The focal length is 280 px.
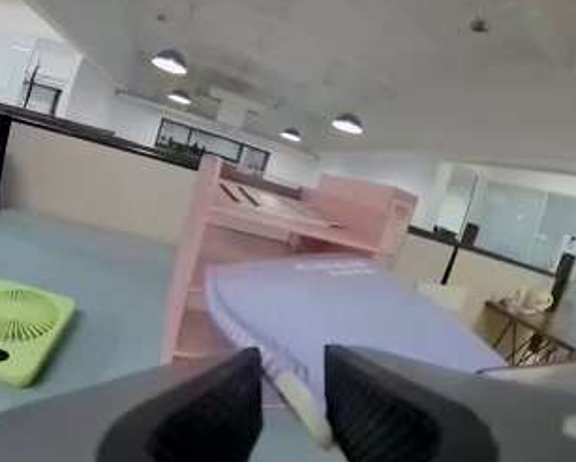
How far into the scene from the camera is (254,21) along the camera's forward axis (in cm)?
382.1

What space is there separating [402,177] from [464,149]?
1450mm

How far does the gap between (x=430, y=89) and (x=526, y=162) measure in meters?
2.18

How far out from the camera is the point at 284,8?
3389 millimetres

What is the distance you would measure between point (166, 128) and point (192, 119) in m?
0.66

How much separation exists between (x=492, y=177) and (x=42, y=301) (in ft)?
20.27

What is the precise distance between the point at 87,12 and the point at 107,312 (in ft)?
15.09

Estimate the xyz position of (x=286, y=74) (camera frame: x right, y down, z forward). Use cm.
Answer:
(-3.0, -325.8, 534.6)

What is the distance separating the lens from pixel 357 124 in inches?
172.24

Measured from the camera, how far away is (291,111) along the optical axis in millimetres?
6585

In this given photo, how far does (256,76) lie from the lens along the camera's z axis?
5717mm

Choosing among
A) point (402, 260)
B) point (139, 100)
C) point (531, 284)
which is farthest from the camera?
point (139, 100)

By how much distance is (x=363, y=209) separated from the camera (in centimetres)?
45.2

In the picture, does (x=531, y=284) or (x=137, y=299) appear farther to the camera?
(x=531, y=284)

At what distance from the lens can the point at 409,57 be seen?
12.227 ft

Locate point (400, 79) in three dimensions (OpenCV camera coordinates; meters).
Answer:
(2.024, -2.667, 4.426)

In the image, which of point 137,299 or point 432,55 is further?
point 432,55

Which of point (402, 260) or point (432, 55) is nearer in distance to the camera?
point (402, 260)

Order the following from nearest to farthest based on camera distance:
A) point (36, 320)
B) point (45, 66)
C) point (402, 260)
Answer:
point (36, 320) < point (402, 260) < point (45, 66)

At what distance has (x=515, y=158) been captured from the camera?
2.88 metres

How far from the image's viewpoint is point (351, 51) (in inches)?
159.29

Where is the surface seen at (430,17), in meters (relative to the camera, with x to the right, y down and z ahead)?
(1.821, -2.651, 2.773)

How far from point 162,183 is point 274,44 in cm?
480.9
